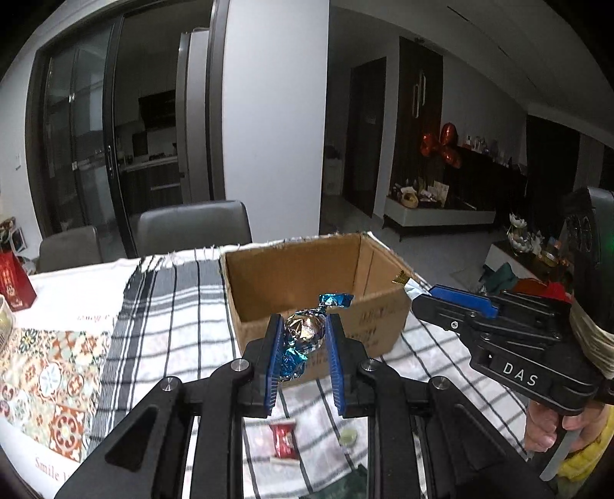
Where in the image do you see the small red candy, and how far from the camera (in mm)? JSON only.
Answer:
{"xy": [283, 441], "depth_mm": 221}

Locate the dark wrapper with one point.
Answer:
(342, 488)

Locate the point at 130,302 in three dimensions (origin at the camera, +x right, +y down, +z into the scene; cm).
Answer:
(-39.7, 9.5, 42.7)

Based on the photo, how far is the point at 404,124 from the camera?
6.755 ft

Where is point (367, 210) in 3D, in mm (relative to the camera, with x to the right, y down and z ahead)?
(840, -675, 3030)

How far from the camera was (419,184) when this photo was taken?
7.851ft

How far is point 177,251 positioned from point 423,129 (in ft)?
8.78

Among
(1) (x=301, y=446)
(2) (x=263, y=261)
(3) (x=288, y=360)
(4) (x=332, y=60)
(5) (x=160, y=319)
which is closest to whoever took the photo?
(3) (x=288, y=360)

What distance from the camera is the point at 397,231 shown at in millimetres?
2528

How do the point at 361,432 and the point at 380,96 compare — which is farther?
the point at 380,96

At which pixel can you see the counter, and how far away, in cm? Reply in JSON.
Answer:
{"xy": [161, 307], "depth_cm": 42.8}

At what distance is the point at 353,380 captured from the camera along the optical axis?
2.84 inches

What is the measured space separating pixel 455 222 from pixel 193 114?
2927 mm

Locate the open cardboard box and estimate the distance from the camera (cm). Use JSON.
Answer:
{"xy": [292, 276], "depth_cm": 38.4}

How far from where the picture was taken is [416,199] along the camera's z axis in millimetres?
2141

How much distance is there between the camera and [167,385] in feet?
0.20

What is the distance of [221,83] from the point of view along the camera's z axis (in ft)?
3.14

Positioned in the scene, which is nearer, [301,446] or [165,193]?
[301,446]

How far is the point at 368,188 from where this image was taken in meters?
2.90

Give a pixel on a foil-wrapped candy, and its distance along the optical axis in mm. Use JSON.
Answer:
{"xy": [307, 328], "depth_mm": 123}

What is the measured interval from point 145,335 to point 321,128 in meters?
1.36

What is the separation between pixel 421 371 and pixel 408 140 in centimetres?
255.4
